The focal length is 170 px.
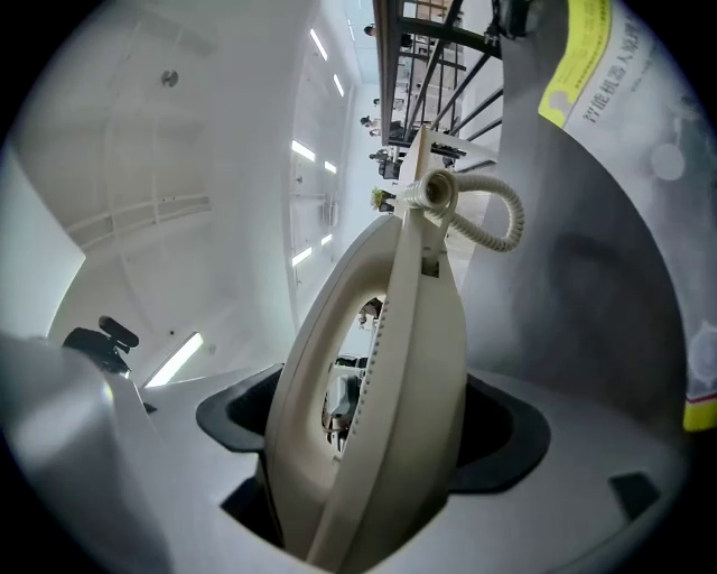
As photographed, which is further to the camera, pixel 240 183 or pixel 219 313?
pixel 219 313

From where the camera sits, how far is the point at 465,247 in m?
1.584

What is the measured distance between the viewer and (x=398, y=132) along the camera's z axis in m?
1.361

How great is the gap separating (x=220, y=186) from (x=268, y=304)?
201.5cm

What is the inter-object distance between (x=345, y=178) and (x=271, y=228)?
17.472 ft

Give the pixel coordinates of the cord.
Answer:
(493, 214)

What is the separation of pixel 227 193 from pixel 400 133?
2.355 metres

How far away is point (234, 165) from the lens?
66.28 inches

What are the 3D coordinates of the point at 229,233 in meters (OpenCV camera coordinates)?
(-1.996, -0.776, 2.130)

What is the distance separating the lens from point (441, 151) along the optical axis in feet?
4.735

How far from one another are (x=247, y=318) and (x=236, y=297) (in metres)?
0.496

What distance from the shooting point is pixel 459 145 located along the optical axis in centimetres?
74.3

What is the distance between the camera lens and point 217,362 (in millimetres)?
2142

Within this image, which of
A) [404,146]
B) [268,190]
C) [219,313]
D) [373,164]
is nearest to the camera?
[404,146]

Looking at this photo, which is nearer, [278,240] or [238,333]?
[278,240]

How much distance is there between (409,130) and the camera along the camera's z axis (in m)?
1.218

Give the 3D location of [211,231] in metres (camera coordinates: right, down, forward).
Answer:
(-2.333, -0.833, 2.065)

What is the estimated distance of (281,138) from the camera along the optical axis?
62.02 inches
